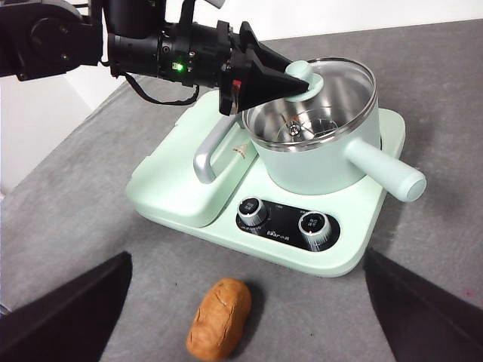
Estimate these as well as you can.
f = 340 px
Q1. How wide does the hand have to open to take the knob at (x=252, y=210)? I need it in millimetres.
A1. 31 mm

Q2. Find the real distance, not the image one, between the knob at (x=252, y=210) and the potato at (x=215, y=333). I need it in millimetres.
A2. 141 mm

